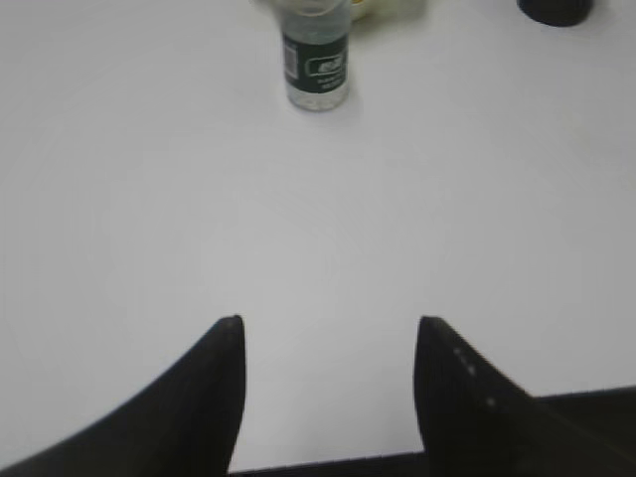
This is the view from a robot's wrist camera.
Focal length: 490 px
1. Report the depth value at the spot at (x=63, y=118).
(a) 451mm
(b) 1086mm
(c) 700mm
a
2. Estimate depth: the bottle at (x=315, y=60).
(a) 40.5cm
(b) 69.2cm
a
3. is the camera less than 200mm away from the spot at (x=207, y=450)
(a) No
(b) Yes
b
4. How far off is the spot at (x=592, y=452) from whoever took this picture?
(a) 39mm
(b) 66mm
b
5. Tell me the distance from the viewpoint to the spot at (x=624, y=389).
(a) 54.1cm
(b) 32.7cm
b
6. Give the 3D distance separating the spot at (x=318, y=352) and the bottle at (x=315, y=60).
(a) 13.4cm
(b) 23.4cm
b
